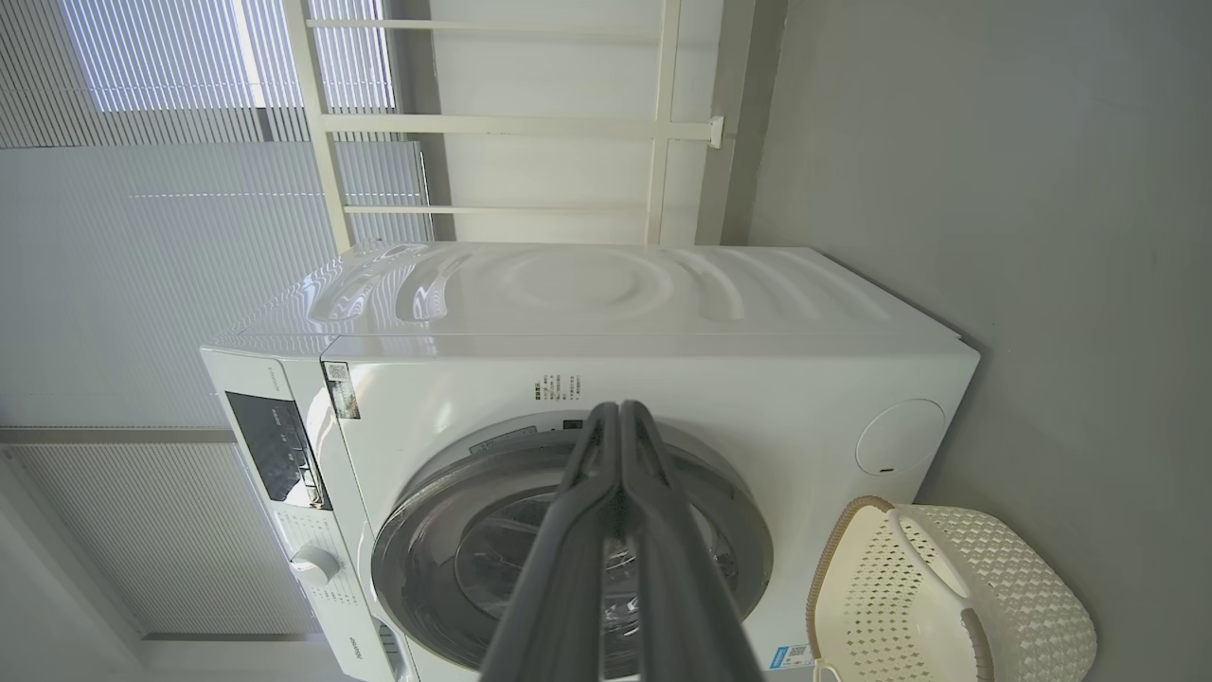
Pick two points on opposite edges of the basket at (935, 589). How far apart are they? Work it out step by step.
Actual size ≈ 25.8 cm
Endpoints: (810, 589), (1069, 589)
Size in pixels = 1069 − 810 = 259 px
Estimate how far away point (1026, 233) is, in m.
0.423
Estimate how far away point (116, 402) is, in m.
1.234
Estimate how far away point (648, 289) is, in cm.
55.2
